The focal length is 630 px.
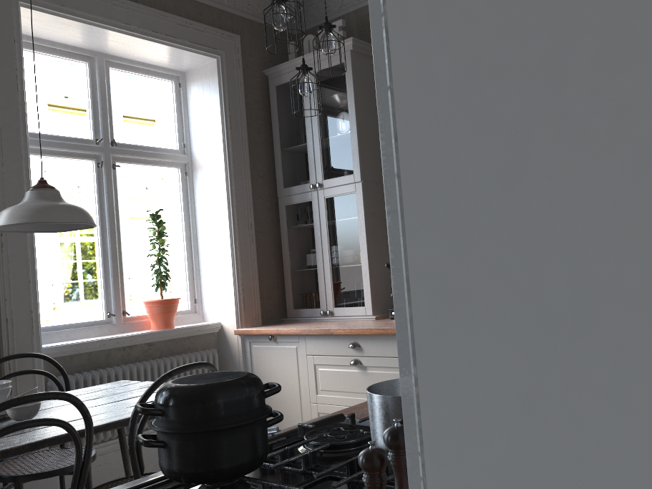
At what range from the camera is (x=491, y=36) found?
14.5 inches

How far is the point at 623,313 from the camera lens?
0.32 m

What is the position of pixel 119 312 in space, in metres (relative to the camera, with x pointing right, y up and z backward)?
(-1.35, -0.44, -4.20)

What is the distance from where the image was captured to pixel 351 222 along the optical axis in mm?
4338

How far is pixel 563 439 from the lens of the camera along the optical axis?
0.34m

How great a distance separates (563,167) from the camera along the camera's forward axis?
34cm

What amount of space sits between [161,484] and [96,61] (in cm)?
384

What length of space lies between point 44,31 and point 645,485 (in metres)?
4.25

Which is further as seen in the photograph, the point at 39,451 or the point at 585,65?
the point at 39,451

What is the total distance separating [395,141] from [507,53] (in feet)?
0.29

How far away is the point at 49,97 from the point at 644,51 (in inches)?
329

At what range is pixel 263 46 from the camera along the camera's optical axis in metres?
4.90

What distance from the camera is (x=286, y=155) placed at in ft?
15.5

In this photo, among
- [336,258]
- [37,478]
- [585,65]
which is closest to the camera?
[585,65]

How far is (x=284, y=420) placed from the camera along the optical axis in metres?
4.14

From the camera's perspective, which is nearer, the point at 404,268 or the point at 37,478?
the point at 404,268

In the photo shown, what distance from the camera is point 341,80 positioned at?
4376 mm

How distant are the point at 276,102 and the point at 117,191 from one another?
1.34m

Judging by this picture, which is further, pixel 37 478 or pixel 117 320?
pixel 117 320

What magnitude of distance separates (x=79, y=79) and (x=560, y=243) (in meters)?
8.60

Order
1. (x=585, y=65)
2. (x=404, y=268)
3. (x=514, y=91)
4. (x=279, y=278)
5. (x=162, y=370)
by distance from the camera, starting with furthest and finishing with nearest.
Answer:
(x=279, y=278)
(x=162, y=370)
(x=404, y=268)
(x=514, y=91)
(x=585, y=65)

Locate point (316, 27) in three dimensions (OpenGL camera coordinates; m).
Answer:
(-0.07, 1.71, -5.04)

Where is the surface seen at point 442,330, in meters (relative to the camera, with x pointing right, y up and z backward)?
(0.07, -0.05, -0.39)
